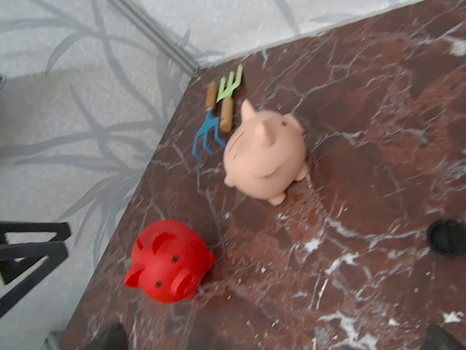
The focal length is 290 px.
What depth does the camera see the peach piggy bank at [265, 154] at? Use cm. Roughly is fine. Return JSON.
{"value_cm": 37}
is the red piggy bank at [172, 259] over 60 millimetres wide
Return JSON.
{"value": true}
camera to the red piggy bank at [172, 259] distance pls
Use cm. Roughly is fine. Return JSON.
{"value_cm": 39}
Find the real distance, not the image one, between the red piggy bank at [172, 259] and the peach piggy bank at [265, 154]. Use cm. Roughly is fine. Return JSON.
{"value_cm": 18}
